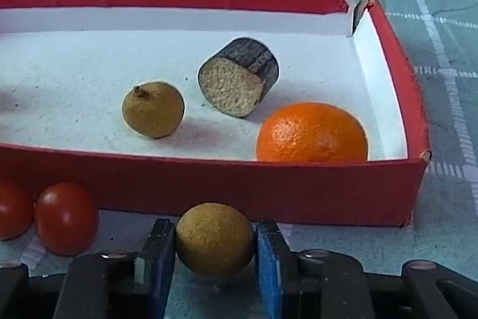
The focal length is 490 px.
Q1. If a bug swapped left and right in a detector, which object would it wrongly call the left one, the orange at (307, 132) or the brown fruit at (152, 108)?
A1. the orange

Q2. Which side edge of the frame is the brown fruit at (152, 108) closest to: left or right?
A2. left

